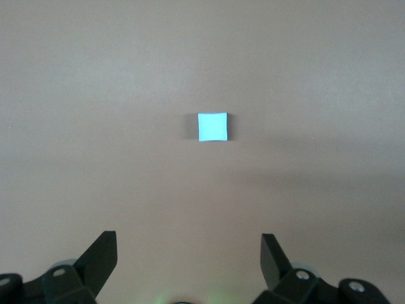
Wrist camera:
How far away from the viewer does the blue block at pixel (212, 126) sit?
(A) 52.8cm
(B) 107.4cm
A
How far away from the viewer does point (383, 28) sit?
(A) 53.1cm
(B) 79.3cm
A
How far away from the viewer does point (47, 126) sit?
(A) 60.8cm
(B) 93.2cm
A
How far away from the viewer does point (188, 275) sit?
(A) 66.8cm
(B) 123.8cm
A
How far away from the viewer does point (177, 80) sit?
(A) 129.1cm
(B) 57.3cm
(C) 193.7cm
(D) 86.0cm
B
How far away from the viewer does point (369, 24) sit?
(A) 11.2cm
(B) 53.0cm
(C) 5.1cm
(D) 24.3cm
B
